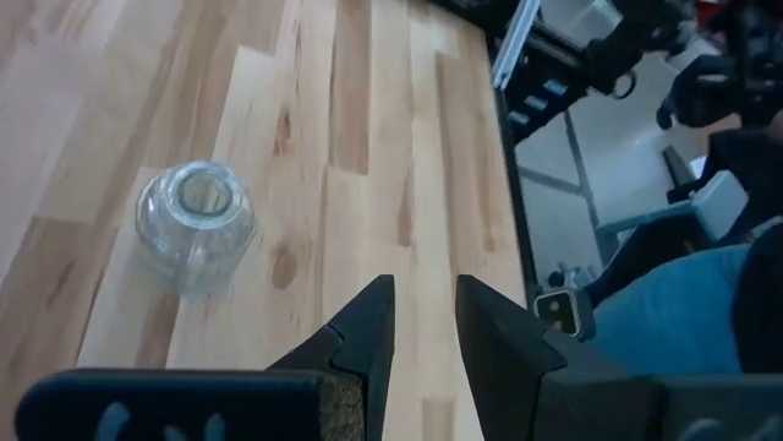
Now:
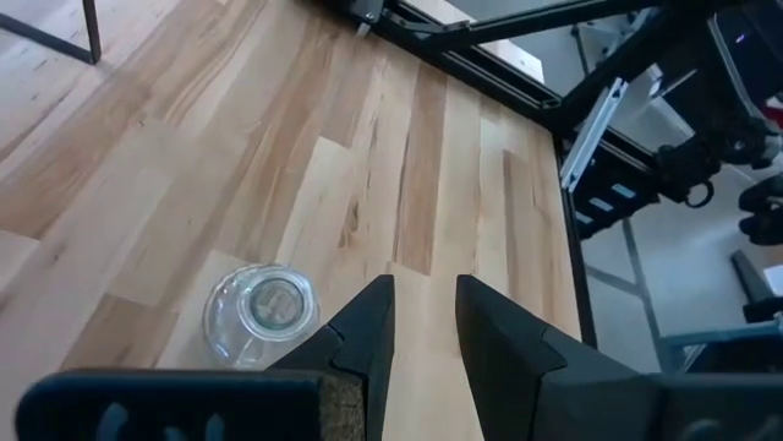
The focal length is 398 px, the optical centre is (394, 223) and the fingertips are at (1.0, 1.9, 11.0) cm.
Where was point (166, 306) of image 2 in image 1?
[105, 223]
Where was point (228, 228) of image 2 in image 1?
[154, 144]
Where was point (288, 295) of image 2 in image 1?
[215, 187]
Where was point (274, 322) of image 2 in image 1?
[206, 211]
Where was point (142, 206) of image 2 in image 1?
[55, 127]
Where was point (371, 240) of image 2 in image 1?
[305, 146]
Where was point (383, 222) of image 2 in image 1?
[316, 128]
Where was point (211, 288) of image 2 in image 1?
[139, 192]
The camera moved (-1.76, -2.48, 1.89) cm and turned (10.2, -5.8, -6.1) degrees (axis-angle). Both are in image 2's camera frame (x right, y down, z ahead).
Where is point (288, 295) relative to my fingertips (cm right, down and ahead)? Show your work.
In image 1: (215, 187)
Lens distortion: small
Without the rotation = (215, 187) rotated by (-10.2, 5.8, 6.1) degrees = (263, 242)
Disparity in y = 242 - 295 = -53 px
Pixels from centre = 242 - 223 = 19 px
Depth = (focal length * move down - pixels from centre * move ahead) / disparity = (398 * (-2.48) - 19 * 1.89) / (-53) = (-987.04 - 35.91) / (-53) = -1022.95 / (-53) = 19.3 cm
Right of the camera = (x - centre x) * depth / focal length = (288 - 394) * 19.3 / 398 = -5.1 cm
Down from the camera = (y - centre y) * depth / focal length = (295 - 223) * 19.3 / 398 = 3.5 cm
From the fingertips = (right, down, depth) - fingertips = (-5.1, 3.5, 19.3) - (1.0, 1.9, 11.0) = (-6.1, 1.6, 8.3) cm
Between the fingers? no
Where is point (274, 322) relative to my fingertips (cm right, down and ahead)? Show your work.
In image 1: (206, 211)
Lens distortion: small
Without the rotation = (206, 211) rotated by (-10.2, 5.8, 6.1) degrees = (251, 264)
Disparity in y = 264 - 322 = -58 px
Pixels from centre = 264 - 223 = 41 px
Depth = (focal length * move down - pixels from centre * move ahead) / disparity = (398 * (-2.48) - 41 * 1.89) / (-58) = (-987.04 - 77.49) / (-58) = -1064.53 / (-58) = 18.4 cm
Right of the camera = (x - centre x) * depth / focal length = (274 - 394) * 18.4 / 398 = -5.5 cm
Down from the camera = (y - centre y) * depth / focal length = (322 - 223) * 18.4 / 398 = 4.6 cm
From the fingertips = (right, down, depth) - fingertips = (-5.5, 4.6, 18.4) - (1.0, 1.9, 11.0) = (-6.5, 2.7, 7.4) cm
Between the fingers? no
